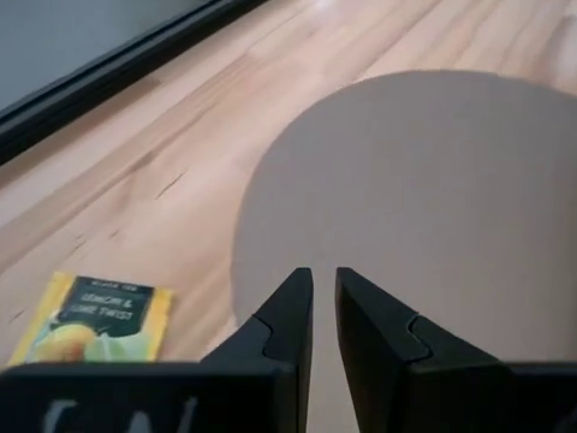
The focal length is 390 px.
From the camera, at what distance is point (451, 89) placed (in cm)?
32.6

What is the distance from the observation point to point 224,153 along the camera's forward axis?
0.861 feet

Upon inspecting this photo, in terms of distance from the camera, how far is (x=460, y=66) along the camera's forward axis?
0.35m

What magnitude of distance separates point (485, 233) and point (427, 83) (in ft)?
0.49

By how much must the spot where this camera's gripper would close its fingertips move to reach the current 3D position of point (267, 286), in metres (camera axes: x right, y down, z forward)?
(-0.022, 0.018, 0.103)

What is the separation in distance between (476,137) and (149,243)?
24.7 cm

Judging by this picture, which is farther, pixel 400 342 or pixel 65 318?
pixel 65 318

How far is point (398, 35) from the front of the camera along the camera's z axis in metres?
0.36

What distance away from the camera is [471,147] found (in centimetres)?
29.0

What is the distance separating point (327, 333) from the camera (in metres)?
0.20

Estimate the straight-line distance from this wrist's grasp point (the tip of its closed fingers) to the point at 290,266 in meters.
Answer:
0.11

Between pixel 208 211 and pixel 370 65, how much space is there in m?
0.20

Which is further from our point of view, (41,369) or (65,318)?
(65,318)

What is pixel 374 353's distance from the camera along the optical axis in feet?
0.23

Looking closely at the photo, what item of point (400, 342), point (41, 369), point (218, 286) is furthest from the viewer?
point (218, 286)

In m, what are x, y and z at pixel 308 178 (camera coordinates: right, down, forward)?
(0.013, -0.025, 0.257)

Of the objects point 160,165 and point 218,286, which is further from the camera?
point 160,165

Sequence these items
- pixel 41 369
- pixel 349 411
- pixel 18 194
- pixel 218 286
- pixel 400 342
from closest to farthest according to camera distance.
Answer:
pixel 41 369
pixel 400 342
pixel 349 411
pixel 218 286
pixel 18 194

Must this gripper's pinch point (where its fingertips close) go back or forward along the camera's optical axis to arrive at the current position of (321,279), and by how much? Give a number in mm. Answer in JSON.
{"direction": "forward", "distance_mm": 108}

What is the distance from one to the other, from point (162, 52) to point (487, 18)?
0.33m

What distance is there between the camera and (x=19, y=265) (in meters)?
0.21

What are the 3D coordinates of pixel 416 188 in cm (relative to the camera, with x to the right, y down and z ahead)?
(8.6, -1.9, 26.2)

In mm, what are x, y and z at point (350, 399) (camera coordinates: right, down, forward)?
(30, 87, 184)

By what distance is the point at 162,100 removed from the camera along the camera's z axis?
0.936 ft

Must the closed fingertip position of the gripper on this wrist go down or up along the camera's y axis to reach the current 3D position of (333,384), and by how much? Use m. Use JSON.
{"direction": "down", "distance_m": 0.061}

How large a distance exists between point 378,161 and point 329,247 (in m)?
0.08

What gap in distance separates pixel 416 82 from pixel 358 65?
51 millimetres
